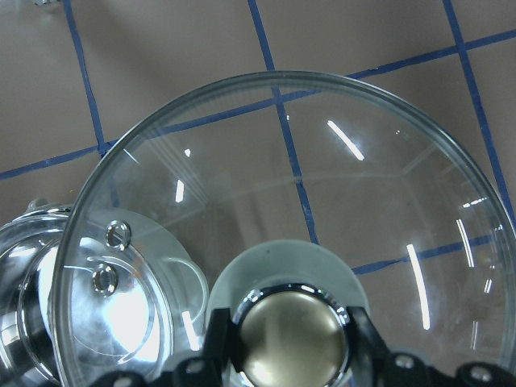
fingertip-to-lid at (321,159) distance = 13 in
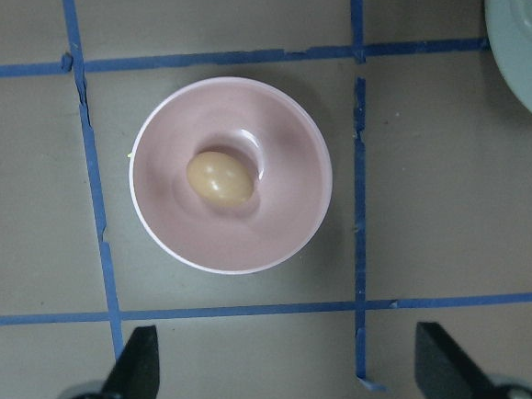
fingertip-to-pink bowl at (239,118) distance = 9 in
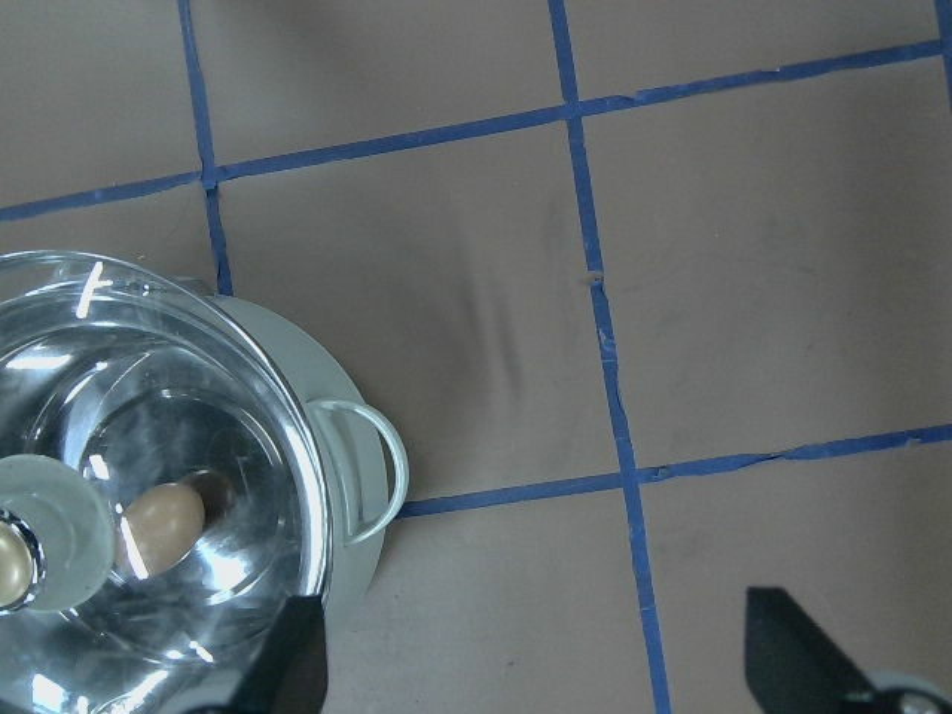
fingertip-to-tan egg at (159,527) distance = 12 in
